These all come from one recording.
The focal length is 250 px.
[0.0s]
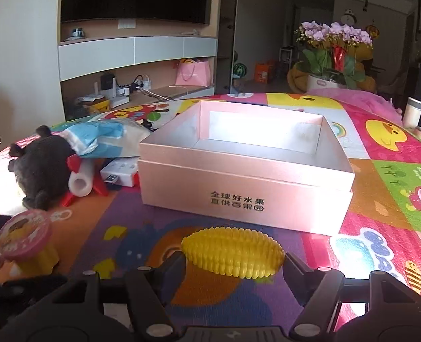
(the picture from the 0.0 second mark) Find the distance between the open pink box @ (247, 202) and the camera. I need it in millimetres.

220 millimeters

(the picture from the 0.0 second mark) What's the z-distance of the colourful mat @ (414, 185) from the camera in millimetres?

341 millimeters

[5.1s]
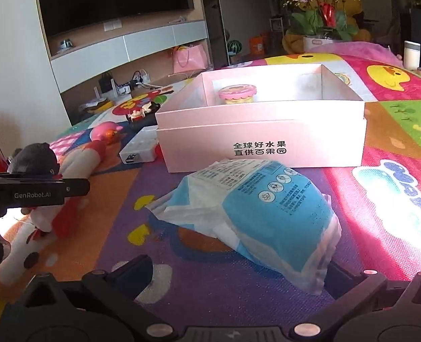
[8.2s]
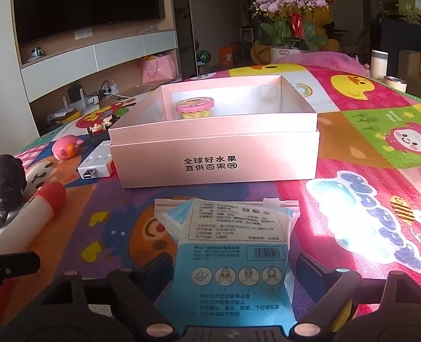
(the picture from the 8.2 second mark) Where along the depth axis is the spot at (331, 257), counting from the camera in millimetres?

151 millimeters

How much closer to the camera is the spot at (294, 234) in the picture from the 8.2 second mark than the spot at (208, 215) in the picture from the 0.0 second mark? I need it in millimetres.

66 millimeters

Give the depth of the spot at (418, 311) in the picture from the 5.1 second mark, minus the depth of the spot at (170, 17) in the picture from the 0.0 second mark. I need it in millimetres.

-1730 millimeters

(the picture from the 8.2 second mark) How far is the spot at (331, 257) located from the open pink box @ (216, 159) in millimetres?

130 millimeters

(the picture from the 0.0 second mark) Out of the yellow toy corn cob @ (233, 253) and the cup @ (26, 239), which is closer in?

the yellow toy corn cob

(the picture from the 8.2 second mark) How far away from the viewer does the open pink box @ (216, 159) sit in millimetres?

228 millimeters

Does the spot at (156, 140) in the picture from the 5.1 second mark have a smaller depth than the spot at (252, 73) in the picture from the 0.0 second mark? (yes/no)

yes

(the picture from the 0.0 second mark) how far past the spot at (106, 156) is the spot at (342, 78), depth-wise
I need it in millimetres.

764 millimeters

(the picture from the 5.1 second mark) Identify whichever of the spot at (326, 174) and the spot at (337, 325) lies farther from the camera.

the spot at (326, 174)

